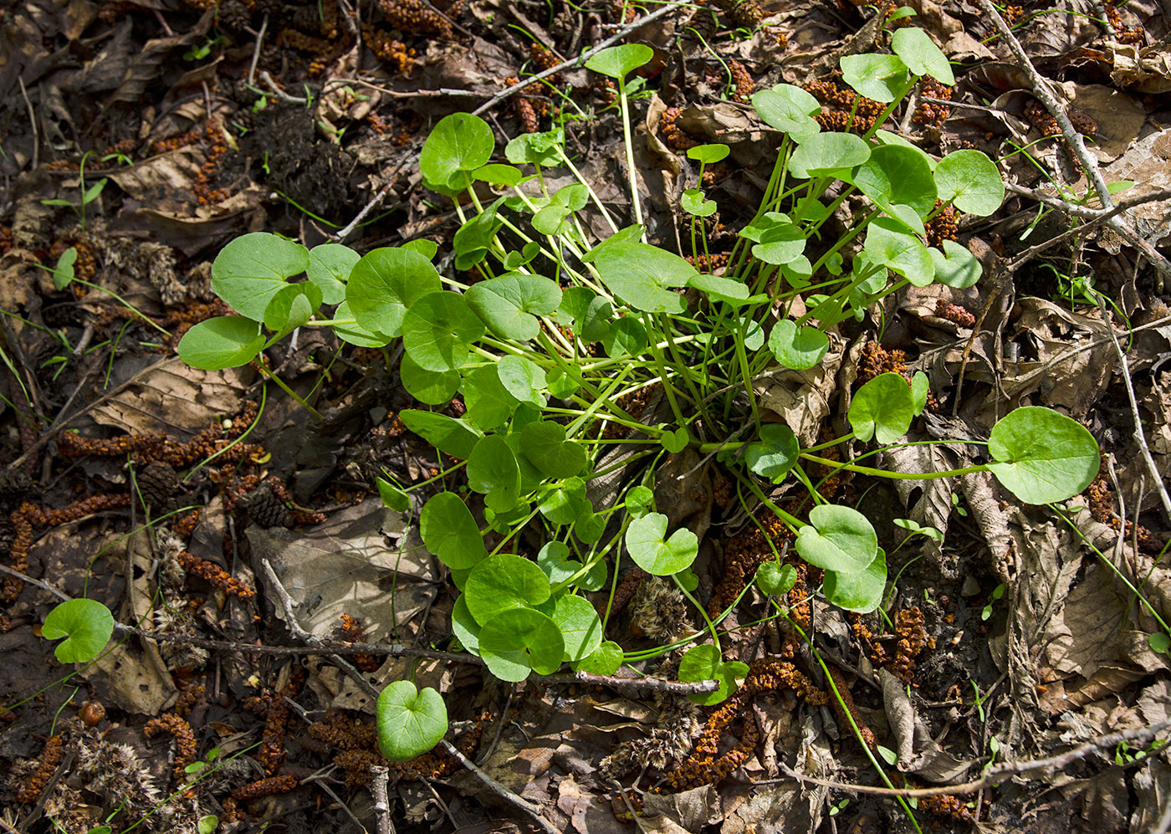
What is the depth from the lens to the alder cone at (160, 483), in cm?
95.8
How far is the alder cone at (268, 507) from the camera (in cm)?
94.5
